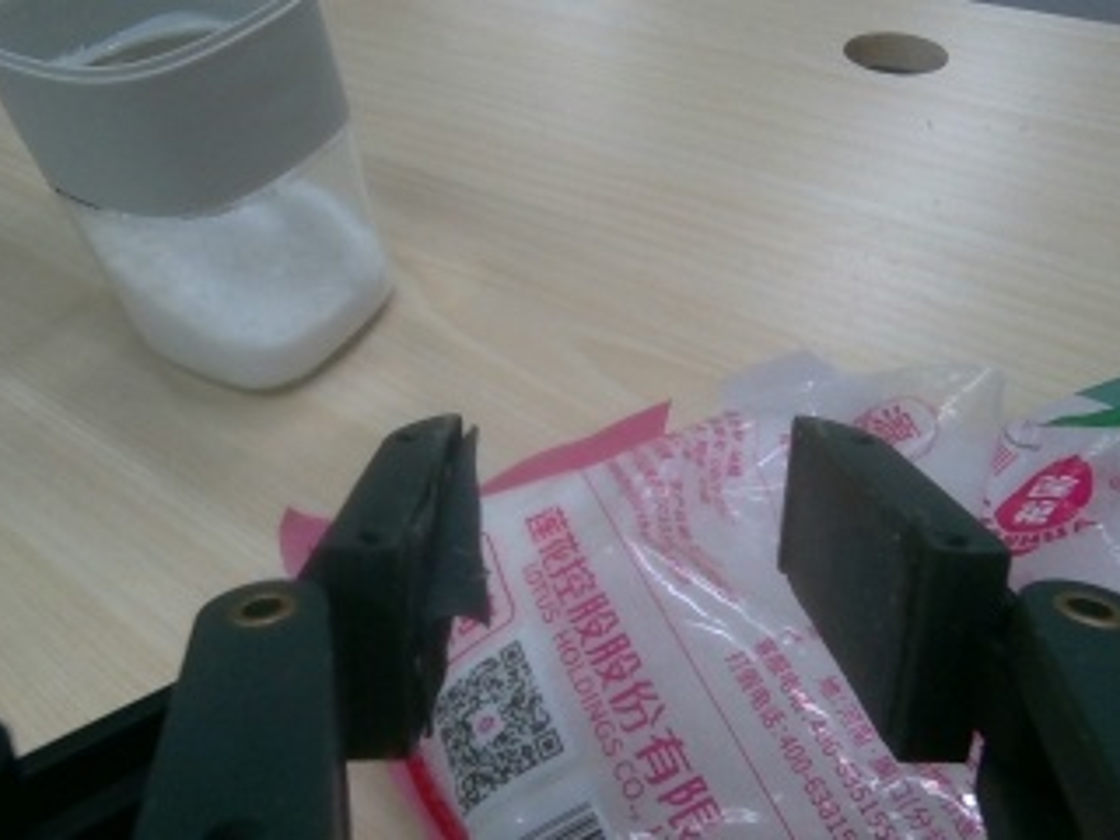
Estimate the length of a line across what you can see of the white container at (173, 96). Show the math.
Physical size ≈ 8.0 cm
Edge pixels: (80, 227), (336, 82)
Size in pixels = √((336 − 80)² + (227 − 82)²) = 294 px
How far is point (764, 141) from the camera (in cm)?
32.9
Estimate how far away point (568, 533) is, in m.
0.147
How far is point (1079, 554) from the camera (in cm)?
14.1
